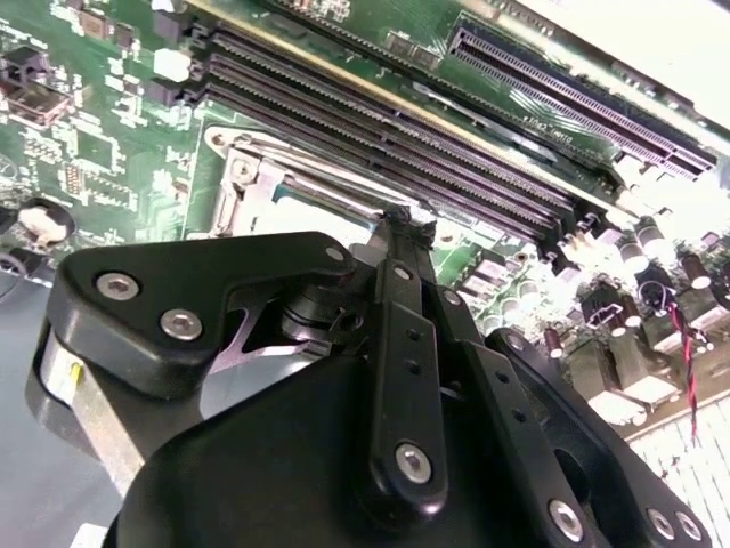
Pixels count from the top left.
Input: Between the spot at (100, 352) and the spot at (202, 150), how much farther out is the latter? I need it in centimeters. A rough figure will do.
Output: 10 cm
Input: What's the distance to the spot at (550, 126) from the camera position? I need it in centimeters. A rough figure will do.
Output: 14 cm
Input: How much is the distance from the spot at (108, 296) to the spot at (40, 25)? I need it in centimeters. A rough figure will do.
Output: 13 cm
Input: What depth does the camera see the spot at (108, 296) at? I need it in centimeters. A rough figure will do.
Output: 7 cm
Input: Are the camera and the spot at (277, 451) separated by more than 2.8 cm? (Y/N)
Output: Y
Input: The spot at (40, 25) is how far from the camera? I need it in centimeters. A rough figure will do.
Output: 14 cm
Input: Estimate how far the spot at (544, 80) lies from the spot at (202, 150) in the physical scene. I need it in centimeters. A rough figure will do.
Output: 12 cm
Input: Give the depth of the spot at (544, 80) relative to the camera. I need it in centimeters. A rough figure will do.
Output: 13 cm
